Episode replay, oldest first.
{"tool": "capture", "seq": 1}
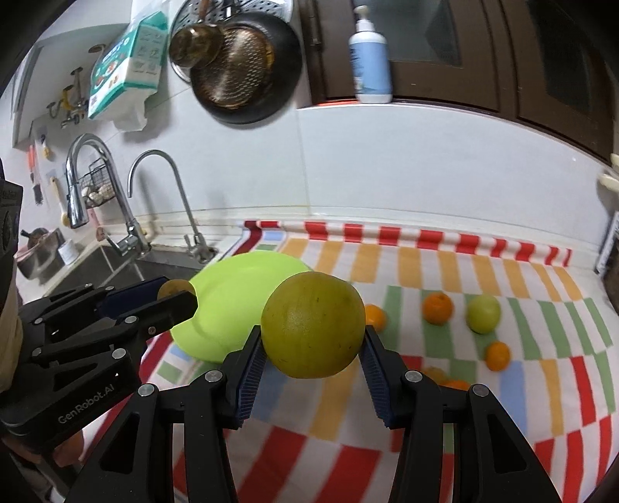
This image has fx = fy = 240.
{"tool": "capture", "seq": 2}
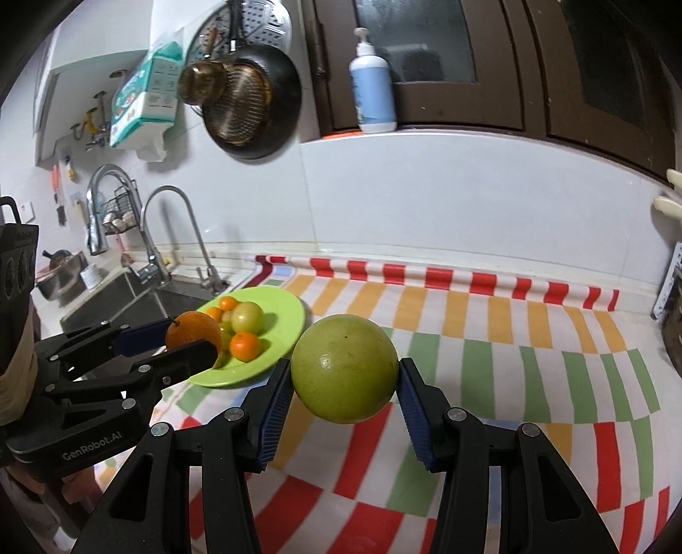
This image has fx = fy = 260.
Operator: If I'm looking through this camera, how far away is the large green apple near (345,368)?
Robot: Approximately 93 millimetres
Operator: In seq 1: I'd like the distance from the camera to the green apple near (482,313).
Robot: Approximately 226 millimetres
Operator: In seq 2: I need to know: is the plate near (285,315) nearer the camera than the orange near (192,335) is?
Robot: No
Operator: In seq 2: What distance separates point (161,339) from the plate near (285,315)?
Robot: Approximately 241 millimetres
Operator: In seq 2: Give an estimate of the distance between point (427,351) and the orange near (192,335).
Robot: Approximately 262 millimetres
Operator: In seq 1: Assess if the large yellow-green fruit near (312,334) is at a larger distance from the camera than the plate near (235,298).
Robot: No
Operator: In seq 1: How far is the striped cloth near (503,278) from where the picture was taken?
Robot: Approximately 305 millimetres
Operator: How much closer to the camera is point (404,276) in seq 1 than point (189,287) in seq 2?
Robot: 235 millimetres
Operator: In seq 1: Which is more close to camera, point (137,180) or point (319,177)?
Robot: Point (319,177)
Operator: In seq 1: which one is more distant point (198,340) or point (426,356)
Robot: Point (198,340)
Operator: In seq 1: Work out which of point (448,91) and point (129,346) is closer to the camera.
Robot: Point (129,346)
